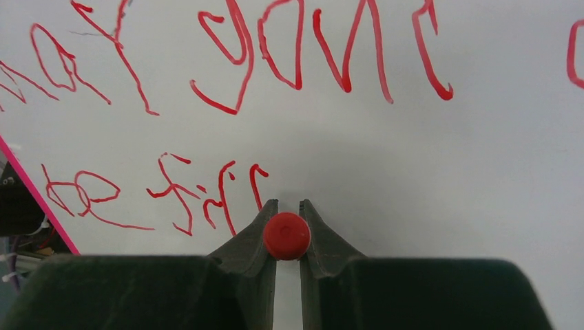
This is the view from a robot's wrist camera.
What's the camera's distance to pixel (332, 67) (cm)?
I'd say 11.8 cm.
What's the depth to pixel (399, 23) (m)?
Looks like 0.105 m.
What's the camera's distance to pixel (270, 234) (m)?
Its depth is about 0.093 m.
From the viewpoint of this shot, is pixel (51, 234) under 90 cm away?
yes
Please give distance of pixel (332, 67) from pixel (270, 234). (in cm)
Approximately 6.9 cm.
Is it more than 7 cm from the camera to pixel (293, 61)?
yes
